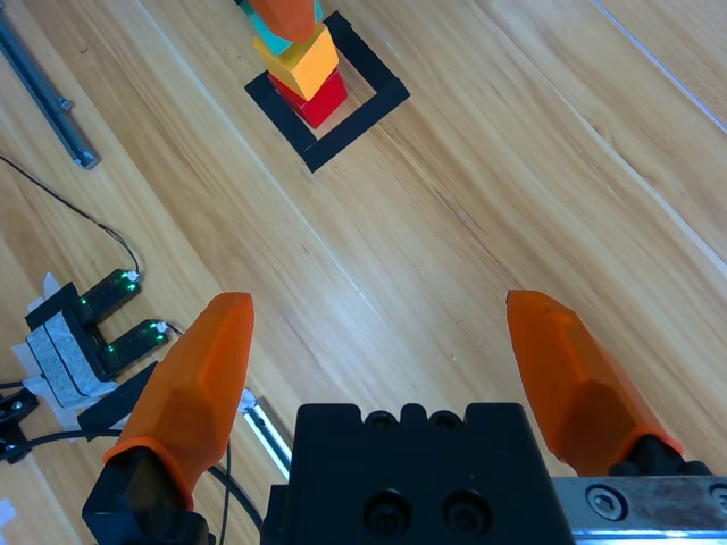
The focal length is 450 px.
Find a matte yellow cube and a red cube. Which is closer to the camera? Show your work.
Matte yellow cube: at (307, 65), depth ≈ 29.8 cm
Red cube: at (314, 110), depth ≈ 34.9 cm
Comparison: 29.8 < 34.9
Closer to the camera: matte yellow cube
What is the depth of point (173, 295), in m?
0.377
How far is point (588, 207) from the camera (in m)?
0.332
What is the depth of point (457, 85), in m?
0.356
